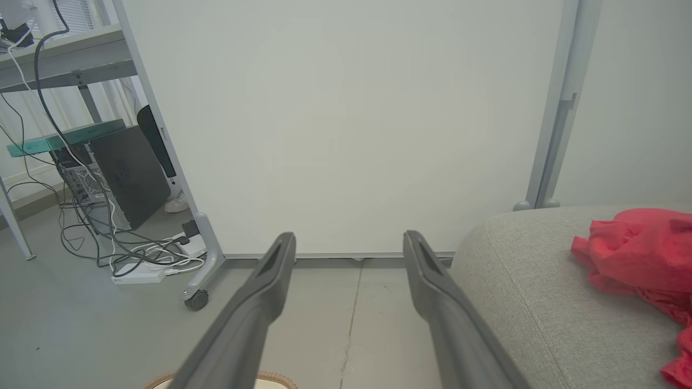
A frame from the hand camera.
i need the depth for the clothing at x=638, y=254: The picture puts the clothing at x=638, y=254 at a depth of 22.1 cm.
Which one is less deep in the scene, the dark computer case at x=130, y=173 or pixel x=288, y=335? Between the dark computer case at x=130, y=173 and pixel x=288, y=335, the one more in the foreground is pixel x=288, y=335.
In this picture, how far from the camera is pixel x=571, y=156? From where the picture was taken, pixel x=571, y=156 is about 61.8 cm away.
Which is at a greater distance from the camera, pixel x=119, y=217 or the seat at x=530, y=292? In this photo, of pixel x=119, y=217 and the seat at x=530, y=292, the more distant one is pixel x=119, y=217.
